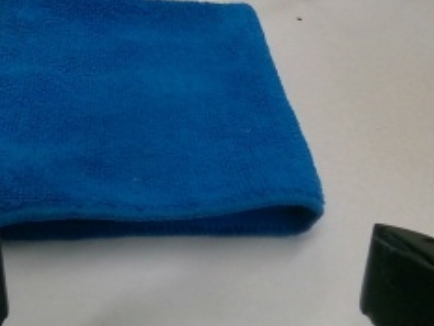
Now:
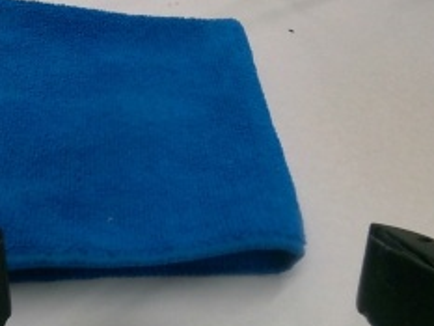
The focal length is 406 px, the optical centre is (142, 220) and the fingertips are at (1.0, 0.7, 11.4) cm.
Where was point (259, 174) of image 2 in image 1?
[277, 141]
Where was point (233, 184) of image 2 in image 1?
[252, 150]
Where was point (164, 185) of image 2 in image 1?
[186, 150]
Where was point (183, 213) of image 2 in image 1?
[205, 175]
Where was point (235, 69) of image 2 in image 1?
[249, 48]
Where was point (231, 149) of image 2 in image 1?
[249, 120]
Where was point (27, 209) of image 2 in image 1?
[56, 166]
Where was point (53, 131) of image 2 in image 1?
[76, 100]
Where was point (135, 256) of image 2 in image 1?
[161, 211]
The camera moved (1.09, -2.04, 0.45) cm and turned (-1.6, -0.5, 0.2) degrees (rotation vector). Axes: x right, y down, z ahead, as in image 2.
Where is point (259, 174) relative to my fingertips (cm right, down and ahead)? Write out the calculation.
Same point in image 1: (277, 141)
Lens distortion: small
Corrected for the turn = (277, 141) rotated by (1.6, 0.5, -0.2) degrees = (281, 128)
Parallax in y = 128 - 174 = -46 px
Pixels from centre = 128 - 220 = -92 px
Depth = (focal length * move down - pixels from centre * move ahead) / parallax = (406 * (-2.04) - (-92) * 0.45) / (-46) = (-828.24 - (-41.4)) / (-46) = -786.84 / (-46) = 17.1 cm
Right of the camera = (x - centre x) * depth / focal length = (259 - 142) * 17.1 / 406 = 4.9 cm
Down from the camera = (y - centre y) * depth / focal length = (174 - 220) * 17.1 / 406 = -1.9 cm
Offset = (right, down, depth) - fingertips = (4.9, -1.9, 17.1) - (1.0, 0.7, 11.4) = (3.9, -2.6, 5.7) cm
Is that point where the fingertips would close? no
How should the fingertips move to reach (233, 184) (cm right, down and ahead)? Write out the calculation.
Same point in image 1: (252, 150)
Lens distortion: small
Corrected for the turn = (252, 150) rotated by (1.6, 0.5, -0.2) degrees = (256, 138)
Parallax in y = 138 - 184 = -46 px
Pixels from centre = 138 - 220 = -82 px
Depth = (focal length * move down - pixels from centre * move ahead) / parallax = (406 * (-2.04) - (-82) * 0.45) / (-46) = (-828.24 - (-36.9)) / (-46) = -791.34 / (-46) = 17.2 cm
Right of the camera = (x - centre x) * depth / focal length = (233 - 142) * 17.2 / 406 = 3.9 cm
Down from the camera = (y - centre y) * depth / focal length = (184 - 220) * 17.2 / 406 = -1.5 cm
Offset = (right, down, depth) - fingertips = (3.9, -1.5, 17.2) - (1.0, 0.7, 11.4) = (2.9, -2.2, 5.8) cm
Is that point where the fingertips would close? no
